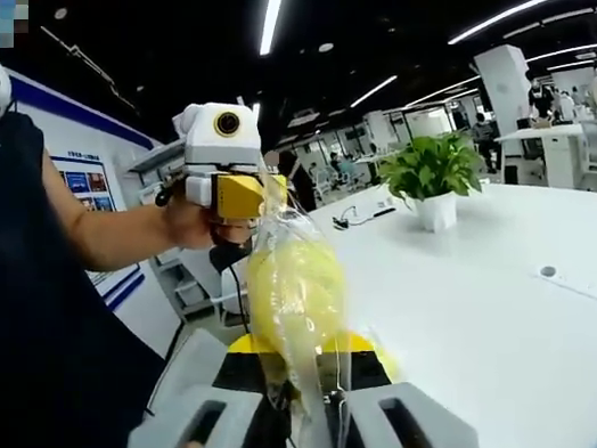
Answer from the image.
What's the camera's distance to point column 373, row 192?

168.8 cm.

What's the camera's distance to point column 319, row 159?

551.6 cm.

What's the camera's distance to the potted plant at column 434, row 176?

61.8 cm.

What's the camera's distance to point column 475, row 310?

34.9 cm.

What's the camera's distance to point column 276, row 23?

190.0 cm.

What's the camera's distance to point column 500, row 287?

36.3 cm.

